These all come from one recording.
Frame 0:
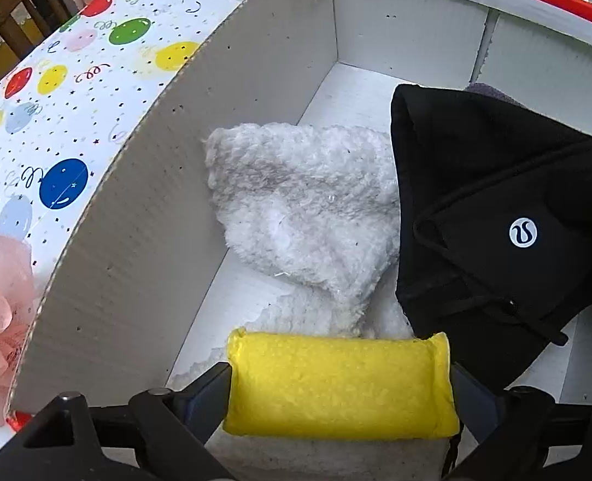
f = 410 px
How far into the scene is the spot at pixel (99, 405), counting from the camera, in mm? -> 143 millimeters
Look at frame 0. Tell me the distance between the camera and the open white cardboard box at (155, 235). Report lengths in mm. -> 160 millimeters
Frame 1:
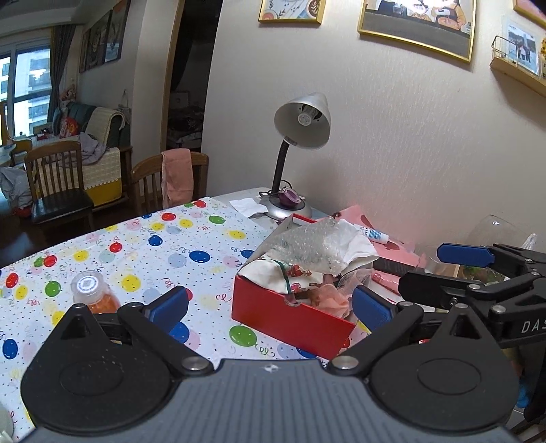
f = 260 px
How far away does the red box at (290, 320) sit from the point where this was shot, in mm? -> 385 millimeters
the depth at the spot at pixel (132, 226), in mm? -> 625 millimeters
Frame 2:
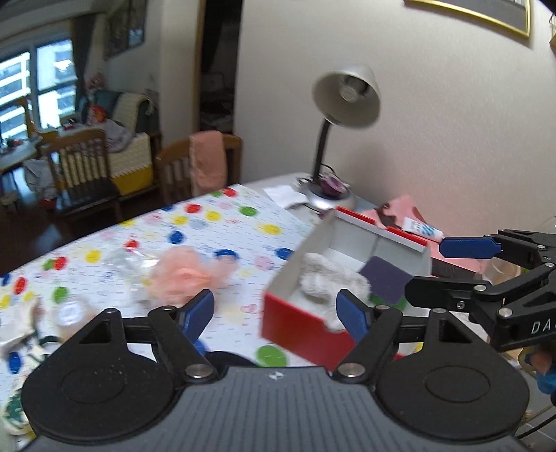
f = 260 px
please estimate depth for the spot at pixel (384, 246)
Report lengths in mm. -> 488 millimeters
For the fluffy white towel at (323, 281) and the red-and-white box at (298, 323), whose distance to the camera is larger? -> the fluffy white towel
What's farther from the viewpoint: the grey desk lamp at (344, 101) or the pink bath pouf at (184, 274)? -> the grey desk lamp
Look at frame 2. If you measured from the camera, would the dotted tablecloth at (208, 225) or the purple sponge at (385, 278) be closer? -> the purple sponge
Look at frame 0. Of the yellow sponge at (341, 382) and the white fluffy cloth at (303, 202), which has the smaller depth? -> the yellow sponge
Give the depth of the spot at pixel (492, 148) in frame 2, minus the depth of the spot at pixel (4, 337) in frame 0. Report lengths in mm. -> 289 millimeters
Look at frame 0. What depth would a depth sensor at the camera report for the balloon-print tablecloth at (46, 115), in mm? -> 311 millimeters
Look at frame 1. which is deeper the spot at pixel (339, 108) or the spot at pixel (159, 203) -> the spot at pixel (159, 203)
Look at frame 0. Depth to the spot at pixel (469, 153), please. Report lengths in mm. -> 142 millimeters
